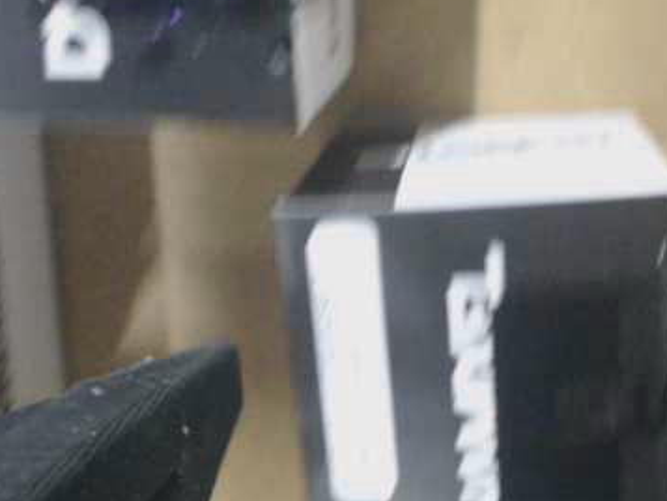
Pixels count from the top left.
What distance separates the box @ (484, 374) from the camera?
14.6 centimetres.
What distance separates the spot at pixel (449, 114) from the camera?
18.9 centimetres.
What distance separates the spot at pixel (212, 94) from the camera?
13.8 centimetres.
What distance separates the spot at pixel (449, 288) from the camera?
14.3 centimetres.
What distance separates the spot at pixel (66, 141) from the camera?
19.7 centimetres.
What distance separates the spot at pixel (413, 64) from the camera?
18.8 centimetres.
